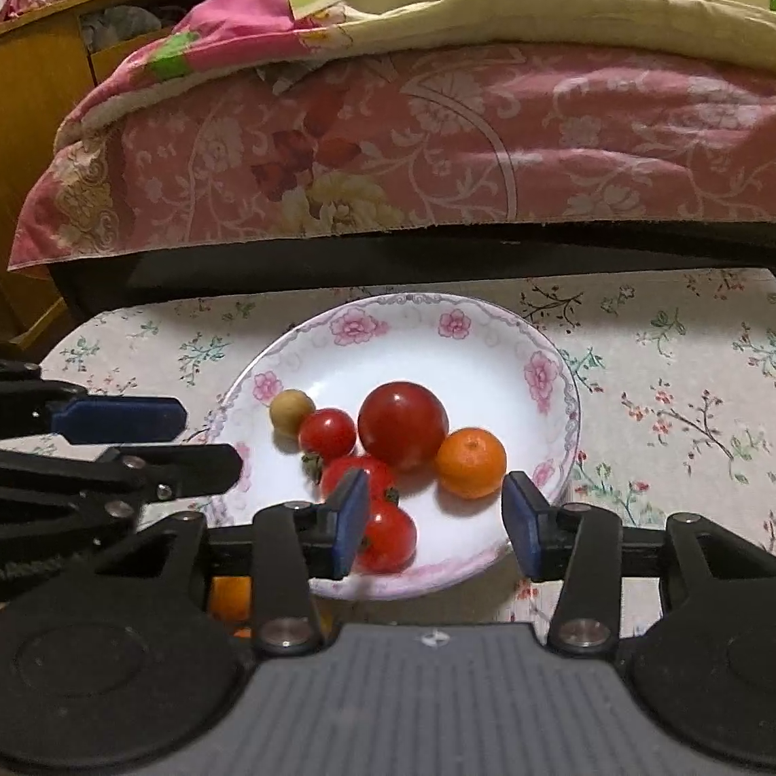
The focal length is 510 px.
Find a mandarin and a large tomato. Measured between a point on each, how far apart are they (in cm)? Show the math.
Mandarin: at (471, 461), depth ≈ 21.7 cm
Large tomato: at (403, 426), depth ≈ 22.5 cm
Difference in the image plane ≈ 3.3 cm
Depth difference = 22.5 − 21.7 = 0.8 cm
Straight-line distance = √(difference in the image plane² + depth difference²) = √(3.3² + 0.8²) = 3.4 cm
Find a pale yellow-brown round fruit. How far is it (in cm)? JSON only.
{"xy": [291, 412], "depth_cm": 25.5}
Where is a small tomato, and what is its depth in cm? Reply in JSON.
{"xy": [329, 435], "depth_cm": 24.0}
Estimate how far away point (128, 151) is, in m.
0.341
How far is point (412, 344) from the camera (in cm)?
29.9
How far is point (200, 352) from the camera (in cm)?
34.8
